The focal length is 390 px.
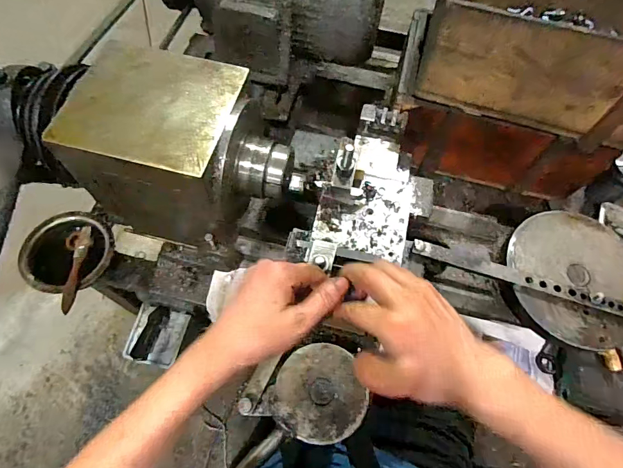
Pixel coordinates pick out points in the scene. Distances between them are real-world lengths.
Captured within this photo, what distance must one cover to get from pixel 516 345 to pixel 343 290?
41.7 cm

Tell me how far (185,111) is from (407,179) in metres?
0.32

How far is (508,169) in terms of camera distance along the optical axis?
0.67m

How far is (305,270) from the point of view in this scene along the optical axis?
0.31 meters

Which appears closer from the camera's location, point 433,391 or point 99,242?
point 433,391

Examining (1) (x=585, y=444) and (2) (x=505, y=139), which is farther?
(2) (x=505, y=139)

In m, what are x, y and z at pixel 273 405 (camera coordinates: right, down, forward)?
(-0.040, 0.183, 0.413)

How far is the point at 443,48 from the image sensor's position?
0.52m

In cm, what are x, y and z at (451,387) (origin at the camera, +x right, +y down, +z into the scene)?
(9.7, 10.7, 26.8)

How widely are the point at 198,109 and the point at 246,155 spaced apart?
6.9 cm

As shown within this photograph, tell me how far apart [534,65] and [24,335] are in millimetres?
1585

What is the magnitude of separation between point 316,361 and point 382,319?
179 millimetres

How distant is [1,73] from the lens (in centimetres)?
43.8

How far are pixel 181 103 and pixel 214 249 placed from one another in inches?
7.68

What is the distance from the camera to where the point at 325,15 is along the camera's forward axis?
0.59 meters

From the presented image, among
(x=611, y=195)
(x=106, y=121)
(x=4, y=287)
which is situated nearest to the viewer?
(x=106, y=121)

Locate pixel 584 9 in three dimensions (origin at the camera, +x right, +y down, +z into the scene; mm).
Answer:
(438, -359, 617)

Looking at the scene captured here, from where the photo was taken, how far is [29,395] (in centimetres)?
123.9

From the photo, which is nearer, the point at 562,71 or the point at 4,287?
the point at 562,71

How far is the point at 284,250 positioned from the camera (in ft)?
1.73

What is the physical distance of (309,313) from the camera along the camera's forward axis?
29.2 cm

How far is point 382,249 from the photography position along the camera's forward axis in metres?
0.46

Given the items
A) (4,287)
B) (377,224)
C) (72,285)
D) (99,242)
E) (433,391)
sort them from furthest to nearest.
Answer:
(4,287), (99,242), (72,285), (377,224), (433,391)
